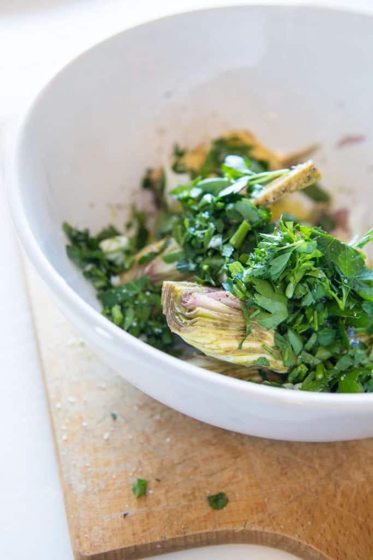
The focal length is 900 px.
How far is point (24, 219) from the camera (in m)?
0.346
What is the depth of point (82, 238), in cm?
40.5
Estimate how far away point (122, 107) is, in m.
0.431
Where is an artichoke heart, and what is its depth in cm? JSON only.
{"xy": [216, 325], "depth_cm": 33.4}
